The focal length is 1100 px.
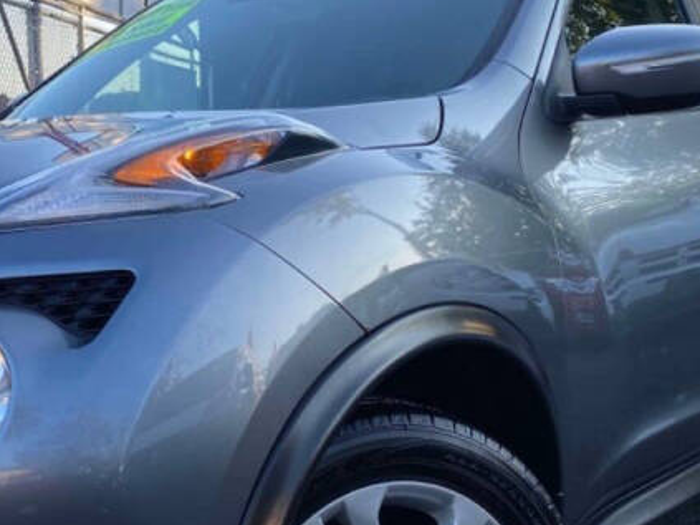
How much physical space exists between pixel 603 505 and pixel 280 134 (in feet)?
3.65

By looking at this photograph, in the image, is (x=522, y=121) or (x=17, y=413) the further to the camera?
(x=522, y=121)

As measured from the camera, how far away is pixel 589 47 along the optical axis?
2.31m

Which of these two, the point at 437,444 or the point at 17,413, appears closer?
the point at 17,413

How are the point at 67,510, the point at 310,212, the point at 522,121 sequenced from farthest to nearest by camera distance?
the point at 522,121 → the point at 310,212 → the point at 67,510

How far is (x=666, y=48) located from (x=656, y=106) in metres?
0.17

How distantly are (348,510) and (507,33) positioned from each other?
3.89 feet

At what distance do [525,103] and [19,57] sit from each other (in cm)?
708

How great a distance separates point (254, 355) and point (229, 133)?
0.42m

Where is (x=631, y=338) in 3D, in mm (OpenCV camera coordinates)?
(571, 157, 2374)

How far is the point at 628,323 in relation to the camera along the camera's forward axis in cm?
236

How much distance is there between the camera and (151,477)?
138 centimetres

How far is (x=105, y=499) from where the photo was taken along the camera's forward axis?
1.35m

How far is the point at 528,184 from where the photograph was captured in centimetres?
219

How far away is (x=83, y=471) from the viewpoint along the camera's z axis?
135 cm

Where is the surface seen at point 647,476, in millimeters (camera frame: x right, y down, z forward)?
(649, 473, 2552)

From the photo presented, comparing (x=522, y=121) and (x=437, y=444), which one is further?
(x=522, y=121)

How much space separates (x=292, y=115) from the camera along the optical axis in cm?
214

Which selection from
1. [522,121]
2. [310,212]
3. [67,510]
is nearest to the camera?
[67,510]

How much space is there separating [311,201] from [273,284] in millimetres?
188

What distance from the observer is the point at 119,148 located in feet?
5.69

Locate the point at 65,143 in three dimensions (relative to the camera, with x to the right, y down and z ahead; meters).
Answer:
(-0.49, -0.21, 1.87)

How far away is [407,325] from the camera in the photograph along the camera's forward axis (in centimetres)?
177
